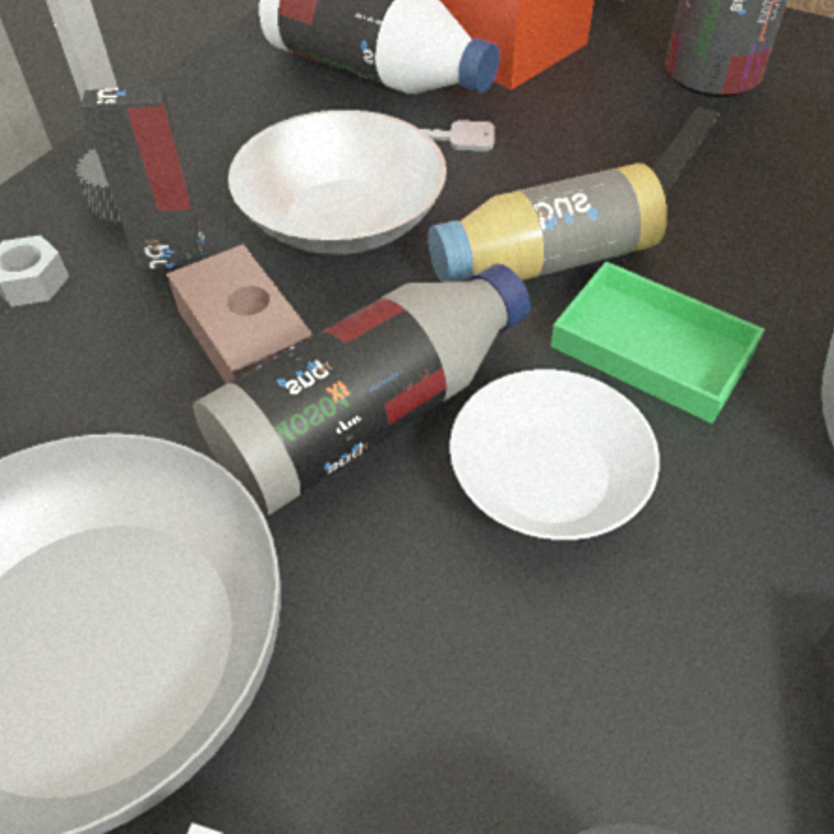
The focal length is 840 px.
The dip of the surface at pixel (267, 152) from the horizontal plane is 61 deg.
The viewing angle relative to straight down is 38 deg.
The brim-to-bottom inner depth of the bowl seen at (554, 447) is 18 millimetres.
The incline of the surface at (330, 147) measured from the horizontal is 51 deg.
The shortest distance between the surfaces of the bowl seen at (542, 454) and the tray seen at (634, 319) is 28 millimetres.
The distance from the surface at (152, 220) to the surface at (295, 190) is 90 millimetres.
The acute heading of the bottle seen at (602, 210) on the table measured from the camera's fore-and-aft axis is 71 deg.
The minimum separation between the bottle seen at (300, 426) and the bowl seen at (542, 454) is 8 millimetres.
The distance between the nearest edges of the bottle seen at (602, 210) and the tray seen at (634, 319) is 5 millimetres.
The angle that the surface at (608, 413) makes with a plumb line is 43 deg.
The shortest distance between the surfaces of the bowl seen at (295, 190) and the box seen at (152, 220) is 19 millimetres.
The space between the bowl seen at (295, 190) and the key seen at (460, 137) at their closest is 38 millimetres.
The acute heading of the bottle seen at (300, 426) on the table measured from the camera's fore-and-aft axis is 52 deg.
